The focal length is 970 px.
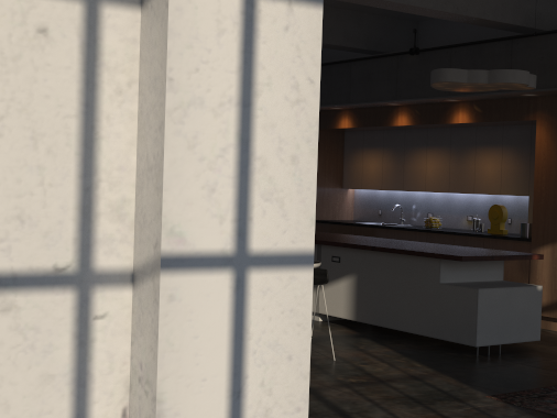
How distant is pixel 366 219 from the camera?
49.7 ft

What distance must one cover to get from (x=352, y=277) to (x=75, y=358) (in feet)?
28.4

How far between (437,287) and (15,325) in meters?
7.77

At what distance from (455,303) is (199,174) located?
7482mm

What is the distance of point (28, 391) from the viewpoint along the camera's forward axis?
2.11m

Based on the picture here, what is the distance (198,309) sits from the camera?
2.17 m

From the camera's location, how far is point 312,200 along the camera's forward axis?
2327 millimetres

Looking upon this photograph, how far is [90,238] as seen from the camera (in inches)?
85.5

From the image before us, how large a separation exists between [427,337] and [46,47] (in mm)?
8648

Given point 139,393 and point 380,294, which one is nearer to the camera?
point 139,393

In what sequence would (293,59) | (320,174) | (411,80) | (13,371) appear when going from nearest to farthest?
(13,371), (293,59), (411,80), (320,174)

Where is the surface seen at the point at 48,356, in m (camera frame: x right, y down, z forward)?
(-0.49, 0.32, 2.13)

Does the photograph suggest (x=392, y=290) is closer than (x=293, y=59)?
No

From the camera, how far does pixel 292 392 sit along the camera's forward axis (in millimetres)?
2316

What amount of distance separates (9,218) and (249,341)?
594mm

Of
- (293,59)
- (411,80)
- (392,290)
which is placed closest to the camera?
(293,59)

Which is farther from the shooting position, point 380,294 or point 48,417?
point 380,294

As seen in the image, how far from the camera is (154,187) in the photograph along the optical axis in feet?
7.04

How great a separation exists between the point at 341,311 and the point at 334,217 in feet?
14.7

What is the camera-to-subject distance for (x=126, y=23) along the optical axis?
2197 mm

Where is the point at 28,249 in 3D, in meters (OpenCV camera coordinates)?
(-0.52, 0.08, 2.10)

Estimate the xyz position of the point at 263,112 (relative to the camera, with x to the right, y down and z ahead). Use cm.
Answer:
(-3, -22, 224)

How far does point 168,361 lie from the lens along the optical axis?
214 centimetres
